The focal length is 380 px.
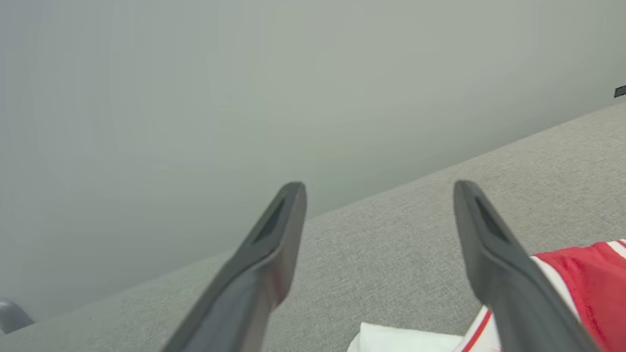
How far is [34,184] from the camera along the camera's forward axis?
552 mm

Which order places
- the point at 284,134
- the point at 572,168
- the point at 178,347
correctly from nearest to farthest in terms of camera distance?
the point at 178,347, the point at 572,168, the point at 284,134

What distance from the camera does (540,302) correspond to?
2.44 inches

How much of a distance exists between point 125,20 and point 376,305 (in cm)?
43.4

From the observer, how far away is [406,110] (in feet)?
1.907

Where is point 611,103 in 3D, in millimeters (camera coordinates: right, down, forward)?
(584, -142, 647)

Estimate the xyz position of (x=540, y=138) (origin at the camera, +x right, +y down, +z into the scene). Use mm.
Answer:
(293, -48, 443)

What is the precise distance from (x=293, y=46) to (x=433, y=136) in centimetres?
27.6

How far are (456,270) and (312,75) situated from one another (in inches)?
13.73

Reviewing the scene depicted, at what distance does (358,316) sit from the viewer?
277mm

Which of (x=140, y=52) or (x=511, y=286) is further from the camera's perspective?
(x=140, y=52)

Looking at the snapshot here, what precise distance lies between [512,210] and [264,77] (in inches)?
14.21

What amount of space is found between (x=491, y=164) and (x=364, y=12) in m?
0.266

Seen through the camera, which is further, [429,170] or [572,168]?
[429,170]

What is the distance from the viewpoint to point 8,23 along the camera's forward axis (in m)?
0.451

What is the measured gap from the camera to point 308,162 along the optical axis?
59.9 cm

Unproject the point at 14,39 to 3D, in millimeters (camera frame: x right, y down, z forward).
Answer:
(-342, -158, 460)

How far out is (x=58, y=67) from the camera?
48.3 centimetres

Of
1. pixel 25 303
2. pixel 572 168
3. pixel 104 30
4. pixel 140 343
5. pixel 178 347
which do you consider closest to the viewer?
pixel 178 347

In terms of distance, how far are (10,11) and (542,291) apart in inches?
22.64

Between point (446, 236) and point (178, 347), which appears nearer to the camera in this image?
point (178, 347)

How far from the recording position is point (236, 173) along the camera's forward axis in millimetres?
590

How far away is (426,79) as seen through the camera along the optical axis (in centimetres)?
56.2
